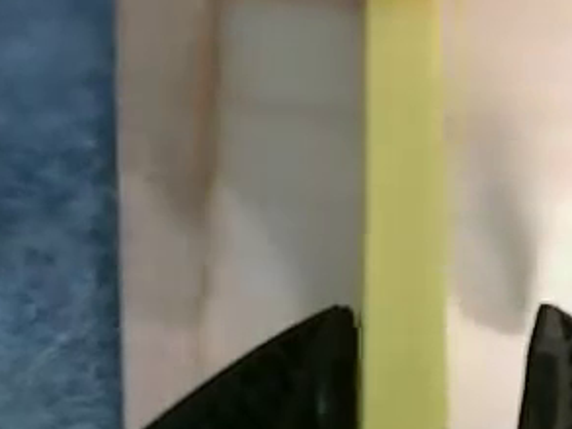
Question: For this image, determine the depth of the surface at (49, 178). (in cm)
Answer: Estimated at 12.4 centimeters.

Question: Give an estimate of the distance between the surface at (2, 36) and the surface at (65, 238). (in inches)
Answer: That's roughly 1.2 inches.

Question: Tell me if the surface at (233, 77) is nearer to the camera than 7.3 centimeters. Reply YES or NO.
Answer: NO.

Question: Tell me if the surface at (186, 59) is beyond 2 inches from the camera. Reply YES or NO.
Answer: YES.

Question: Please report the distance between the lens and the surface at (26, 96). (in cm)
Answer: Its depth is about 11.9 centimeters.

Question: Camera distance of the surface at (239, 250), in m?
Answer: Estimated at 0.124 meters.

